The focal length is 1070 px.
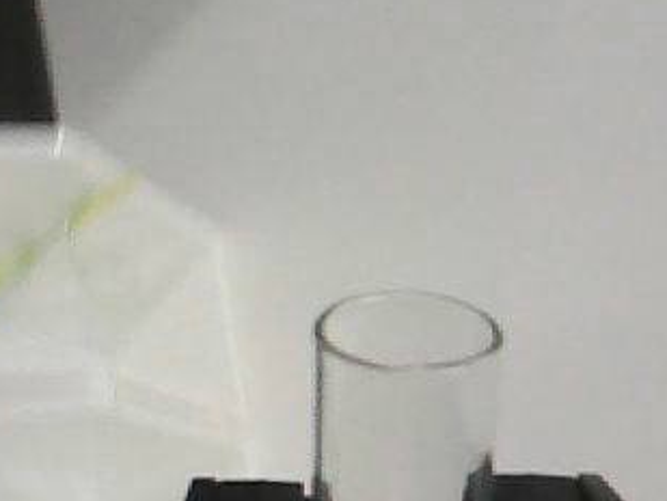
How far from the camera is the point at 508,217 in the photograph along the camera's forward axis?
65.4 centimetres

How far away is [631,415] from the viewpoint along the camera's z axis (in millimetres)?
594

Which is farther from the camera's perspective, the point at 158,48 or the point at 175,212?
the point at 158,48

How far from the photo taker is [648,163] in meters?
0.62

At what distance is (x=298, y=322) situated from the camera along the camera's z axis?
693mm

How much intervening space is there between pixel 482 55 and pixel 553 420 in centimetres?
23.8

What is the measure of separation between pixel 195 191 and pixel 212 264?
0.06 metres

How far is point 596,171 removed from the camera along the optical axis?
25.03 inches

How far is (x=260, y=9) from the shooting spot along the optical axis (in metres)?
0.76

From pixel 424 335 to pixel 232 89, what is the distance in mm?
650

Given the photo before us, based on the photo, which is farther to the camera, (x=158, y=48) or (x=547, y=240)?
(x=158, y=48)

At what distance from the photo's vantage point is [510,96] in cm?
67.1

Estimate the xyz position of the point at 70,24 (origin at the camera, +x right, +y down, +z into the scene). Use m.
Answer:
(-0.194, -0.167, 0.812)

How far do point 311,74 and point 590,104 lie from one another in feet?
0.63

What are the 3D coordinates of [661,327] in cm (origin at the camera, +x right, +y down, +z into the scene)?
(18.6, 4.4, 59.9)

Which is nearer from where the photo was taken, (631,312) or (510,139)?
(631,312)

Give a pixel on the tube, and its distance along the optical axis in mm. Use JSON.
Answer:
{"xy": [398, 495], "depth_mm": 108}

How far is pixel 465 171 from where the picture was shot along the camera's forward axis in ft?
2.21
